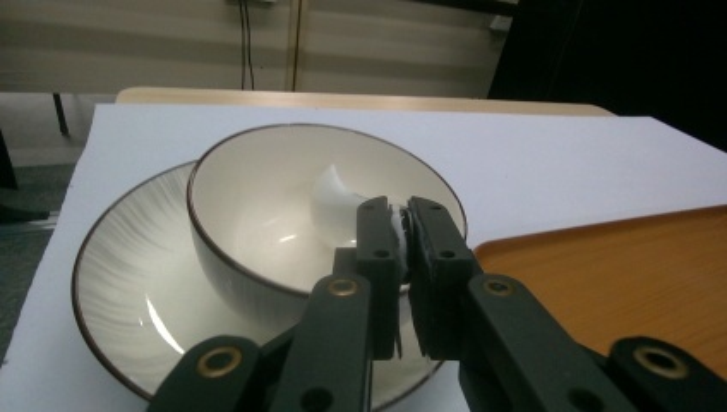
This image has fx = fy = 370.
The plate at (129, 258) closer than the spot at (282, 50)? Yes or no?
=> Yes
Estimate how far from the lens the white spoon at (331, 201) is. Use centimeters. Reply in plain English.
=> The depth of the white spoon at (331, 201) is 18.8 cm.
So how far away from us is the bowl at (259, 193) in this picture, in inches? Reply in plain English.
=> The distance from the camera to the bowl at (259, 193) is 7.4 in.
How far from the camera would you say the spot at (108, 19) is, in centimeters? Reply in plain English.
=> Measured from the camera, the spot at (108, 19) is 104.5 cm away.
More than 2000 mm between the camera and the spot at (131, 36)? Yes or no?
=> No
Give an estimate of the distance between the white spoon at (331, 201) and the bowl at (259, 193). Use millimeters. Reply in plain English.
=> The real-world distance between the white spoon at (331, 201) and the bowl at (259, 193) is approximately 37 mm.
